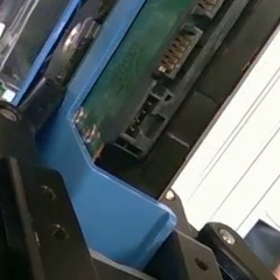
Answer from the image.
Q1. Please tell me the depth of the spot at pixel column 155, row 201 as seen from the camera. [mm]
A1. about 118 millimeters

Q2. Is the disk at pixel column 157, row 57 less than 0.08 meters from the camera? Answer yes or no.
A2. no

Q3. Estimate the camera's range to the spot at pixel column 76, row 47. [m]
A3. about 0.169 meters

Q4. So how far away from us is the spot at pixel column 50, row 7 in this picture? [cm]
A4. about 28.9 centimeters

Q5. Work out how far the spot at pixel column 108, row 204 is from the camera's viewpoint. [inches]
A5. about 4.4 inches

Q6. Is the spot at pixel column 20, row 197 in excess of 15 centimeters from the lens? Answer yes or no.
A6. no

